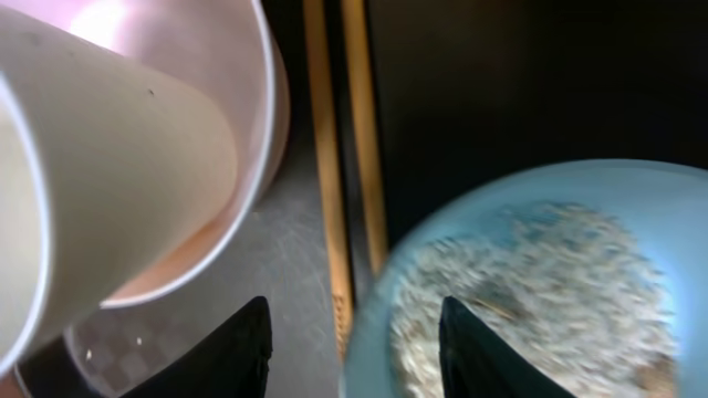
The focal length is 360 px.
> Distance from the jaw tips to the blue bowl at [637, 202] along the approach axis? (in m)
Ignoring sideways offset, the blue bowl is ahead of the fingertips along the gripper's axis by 0.035 meters.
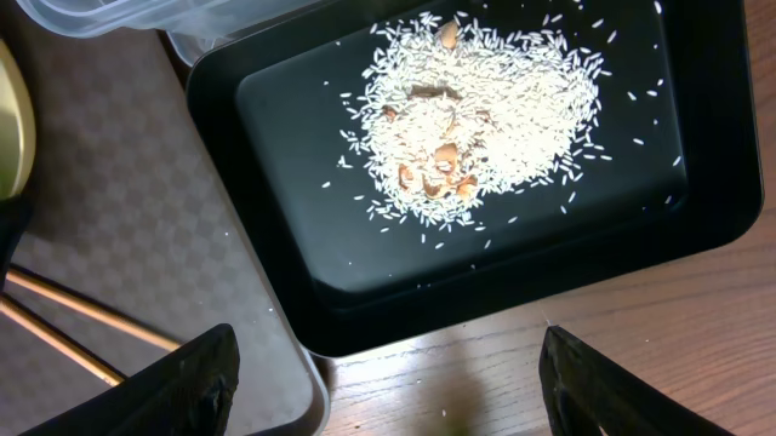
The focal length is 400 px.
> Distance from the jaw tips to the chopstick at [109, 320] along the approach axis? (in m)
Ignoring sideways offset, the chopstick at [109, 320] is ahead of the fingertips along the gripper's axis by 0.156 meters.
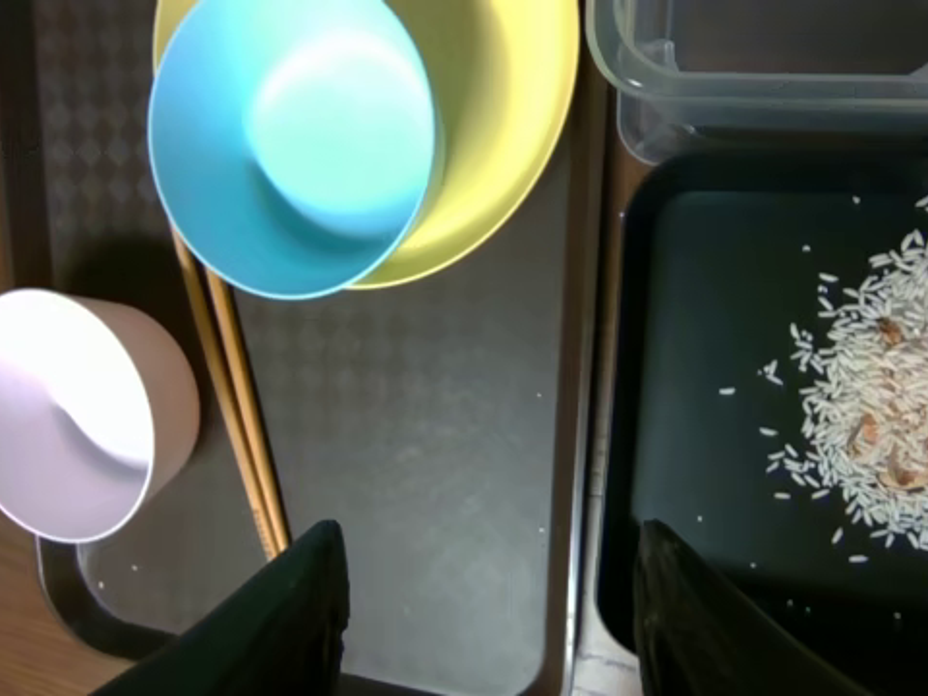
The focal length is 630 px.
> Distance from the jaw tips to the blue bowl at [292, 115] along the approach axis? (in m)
Ignoring sideways offset, the blue bowl is ahead of the fingertips along the gripper's axis by 0.221 meters.
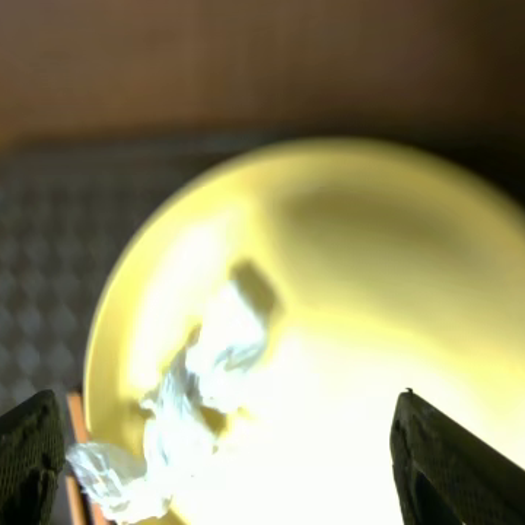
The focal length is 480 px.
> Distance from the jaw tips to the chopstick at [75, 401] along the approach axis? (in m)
Ignoring sideways offset, the chopstick at [75, 401] is ahead of the fingertips along the gripper's axis by 0.102 meters.
